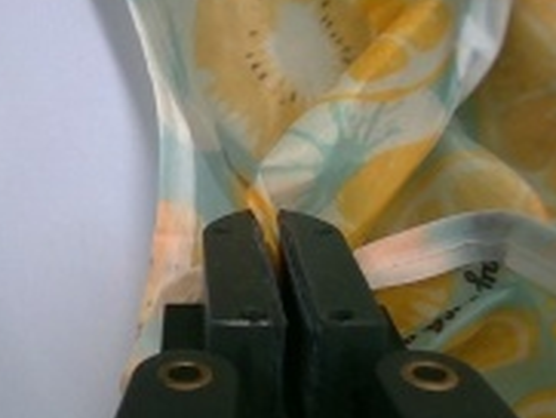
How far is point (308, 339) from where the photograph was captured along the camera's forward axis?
0.253ft

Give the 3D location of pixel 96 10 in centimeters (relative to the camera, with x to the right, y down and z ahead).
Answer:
(-4.7, -5.1, 16.8)

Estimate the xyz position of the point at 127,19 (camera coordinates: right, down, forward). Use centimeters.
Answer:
(-3.9, -4.8, 16.8)

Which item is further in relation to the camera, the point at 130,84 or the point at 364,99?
the point at 130,84

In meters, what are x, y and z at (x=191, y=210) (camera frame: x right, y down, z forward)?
(-0.016, 0.000, 0.124)

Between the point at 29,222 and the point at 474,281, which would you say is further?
the point at 29,222

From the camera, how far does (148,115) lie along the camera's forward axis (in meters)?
0.16

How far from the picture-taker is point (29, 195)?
0.464 ft

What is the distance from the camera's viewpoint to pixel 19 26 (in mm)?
161

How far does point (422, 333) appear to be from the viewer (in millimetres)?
113

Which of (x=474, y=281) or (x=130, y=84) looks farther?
(x=130, y=84)

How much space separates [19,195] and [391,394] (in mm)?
102

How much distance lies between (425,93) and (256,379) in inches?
2.69

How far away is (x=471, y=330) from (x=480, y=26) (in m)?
0.06

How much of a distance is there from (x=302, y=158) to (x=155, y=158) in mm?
48

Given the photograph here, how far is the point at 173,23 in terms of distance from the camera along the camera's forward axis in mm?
137

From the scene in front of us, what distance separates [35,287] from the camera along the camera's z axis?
0.13 meters

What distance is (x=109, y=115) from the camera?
6.08 inches

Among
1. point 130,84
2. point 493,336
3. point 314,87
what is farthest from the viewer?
point 130,84

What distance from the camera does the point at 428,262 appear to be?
11.1cm

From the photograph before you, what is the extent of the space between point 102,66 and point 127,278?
0.183ft

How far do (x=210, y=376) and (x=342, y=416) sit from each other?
0.059 ft

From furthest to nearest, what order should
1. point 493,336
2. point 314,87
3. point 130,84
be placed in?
1. point 130,84
2. point 314,87
3. point 493,336
